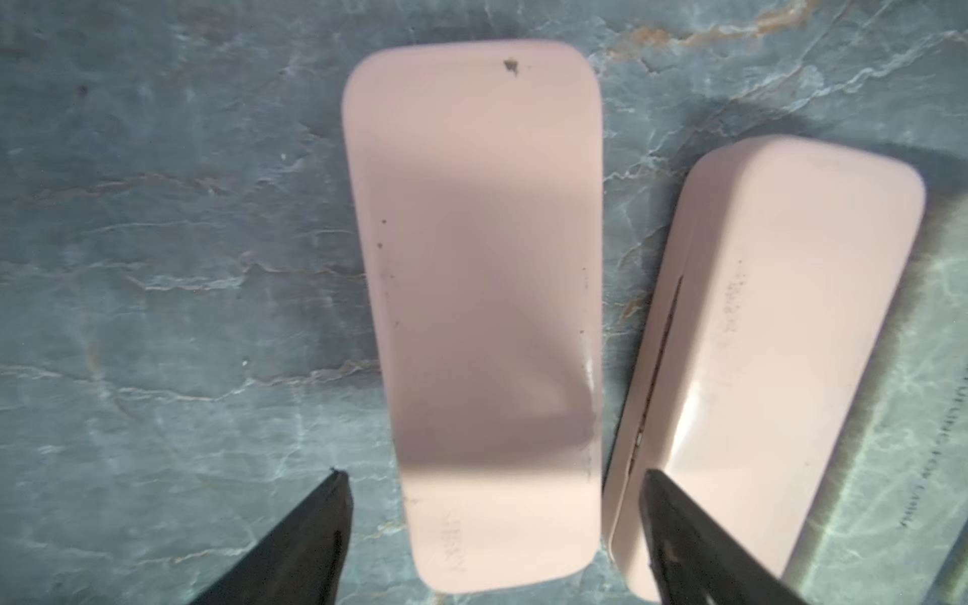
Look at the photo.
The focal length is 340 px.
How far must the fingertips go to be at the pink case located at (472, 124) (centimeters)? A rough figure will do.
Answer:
Looks like 9 centimeters.
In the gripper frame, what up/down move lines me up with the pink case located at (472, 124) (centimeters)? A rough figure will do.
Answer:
Move the gripper 9 centimeters up.
